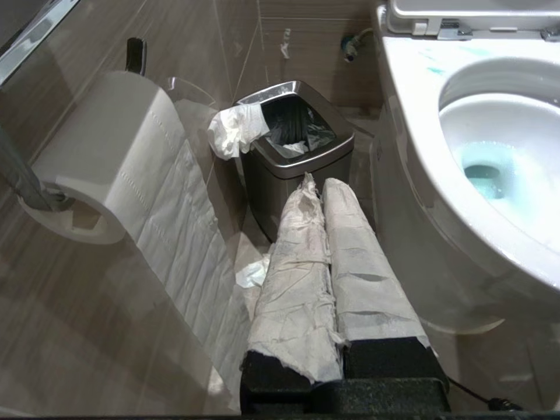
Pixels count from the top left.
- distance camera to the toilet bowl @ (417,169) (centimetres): 48.1
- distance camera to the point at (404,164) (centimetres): 51.8
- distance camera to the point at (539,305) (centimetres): 39.5
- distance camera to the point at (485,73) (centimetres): 61.0
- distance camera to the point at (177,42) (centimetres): 50.0
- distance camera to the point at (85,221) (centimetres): 23.6
